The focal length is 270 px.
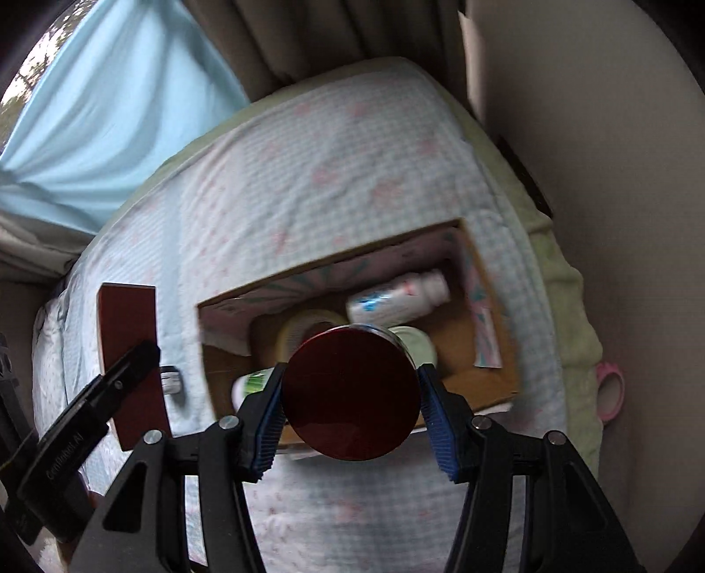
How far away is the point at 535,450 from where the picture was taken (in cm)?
6.0

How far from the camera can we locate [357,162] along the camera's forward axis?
0.375 metres

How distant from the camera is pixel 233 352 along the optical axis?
1.058 ft

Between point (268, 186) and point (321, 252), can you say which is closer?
point (321, 252)

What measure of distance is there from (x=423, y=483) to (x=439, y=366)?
15.2 centimetres

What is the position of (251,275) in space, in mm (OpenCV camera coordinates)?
(-153, -40, 391)

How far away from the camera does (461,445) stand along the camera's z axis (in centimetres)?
6.6

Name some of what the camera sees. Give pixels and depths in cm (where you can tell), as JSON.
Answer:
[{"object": "white bottle", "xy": [396, 300], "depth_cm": 27.5}, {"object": "green-labelled container", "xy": [253, 381], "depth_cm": 29.2}, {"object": "pink tape roll", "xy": [611, 390]}, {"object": "pale green lidded tub", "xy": [416, 344], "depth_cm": 26.9}, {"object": "dark red lid", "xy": [350, 392], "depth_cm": 9.5}]

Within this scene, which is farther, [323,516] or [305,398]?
[323,516]

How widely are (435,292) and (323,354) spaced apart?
200mm

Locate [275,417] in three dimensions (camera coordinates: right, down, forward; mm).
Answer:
(-28, 42, 88)

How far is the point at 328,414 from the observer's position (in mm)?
95

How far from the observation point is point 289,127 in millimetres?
434

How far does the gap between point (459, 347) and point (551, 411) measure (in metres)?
0.152

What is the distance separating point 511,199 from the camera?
31.1 cm

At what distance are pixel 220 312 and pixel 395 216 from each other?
0.259m

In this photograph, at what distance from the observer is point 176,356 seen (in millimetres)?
416

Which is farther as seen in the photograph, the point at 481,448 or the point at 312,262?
the point at 312,262
